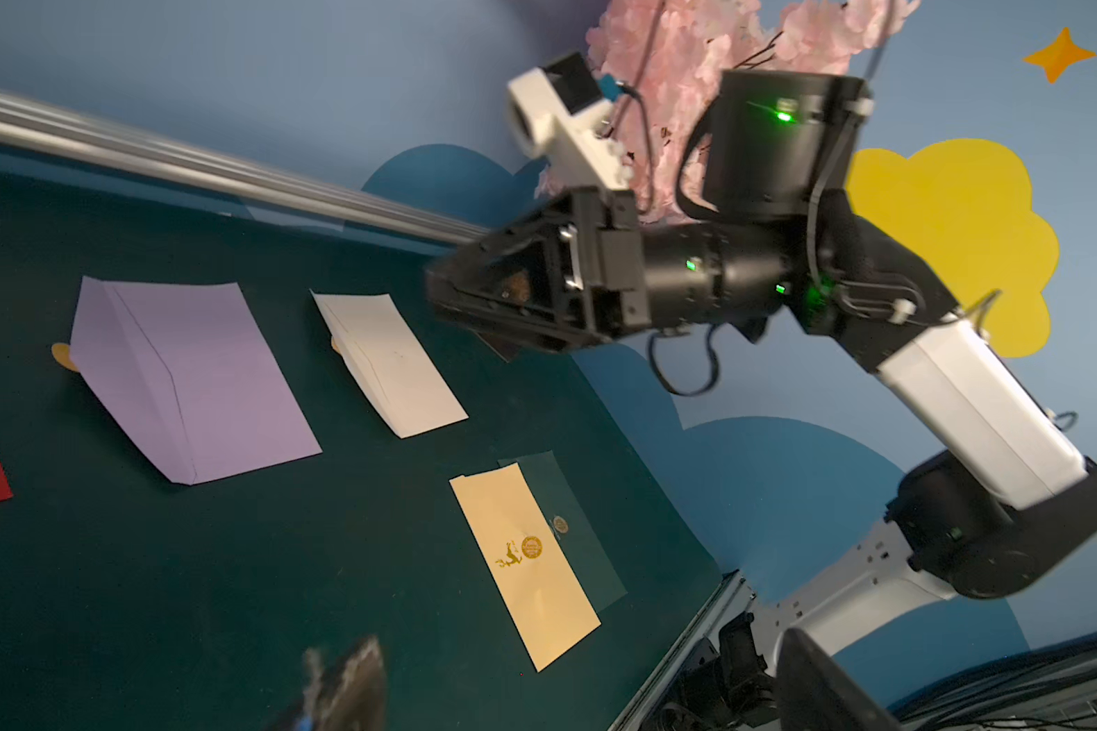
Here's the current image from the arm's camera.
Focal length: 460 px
A person stands in front of the camera, facing it. Which of their hands, right or left, is farther from the paper located at x=171, y=353?

Left

Splitting the image down the middle, would the right piece hold more or less of the paper located at x=171, y=353 than the left piece?

Less

